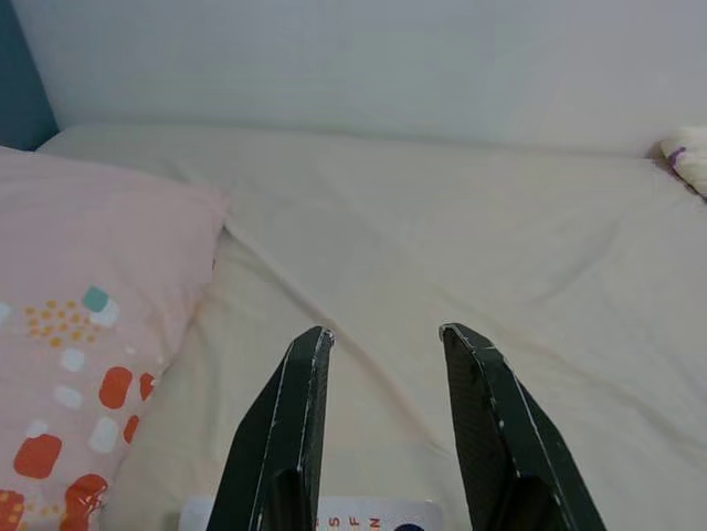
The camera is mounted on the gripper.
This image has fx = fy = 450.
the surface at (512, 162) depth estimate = 91.0 centimetres
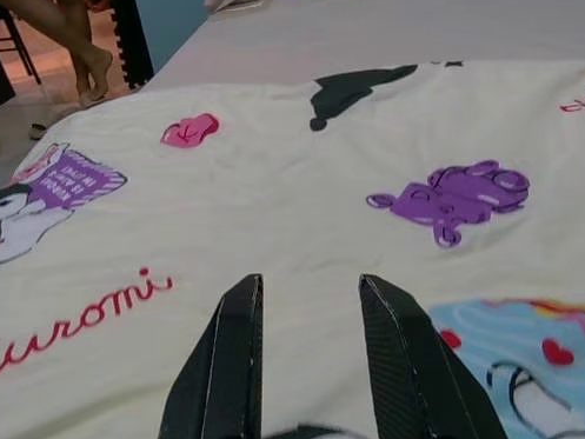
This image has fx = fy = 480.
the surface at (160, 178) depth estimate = 46.2 centimetres
